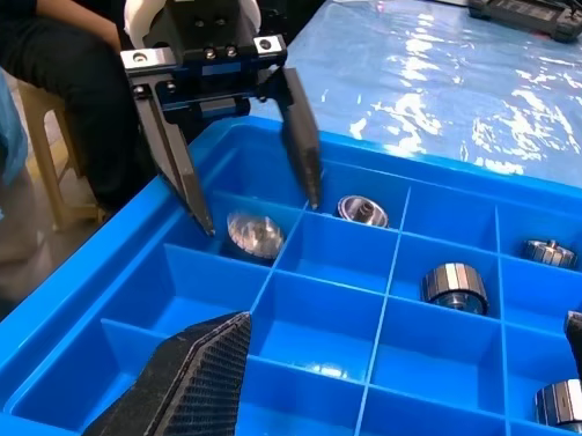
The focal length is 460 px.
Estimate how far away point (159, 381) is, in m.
0.07
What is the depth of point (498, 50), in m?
0.69
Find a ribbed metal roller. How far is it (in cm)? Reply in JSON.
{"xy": [451, 286], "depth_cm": 22.6}
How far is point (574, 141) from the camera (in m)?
0.47
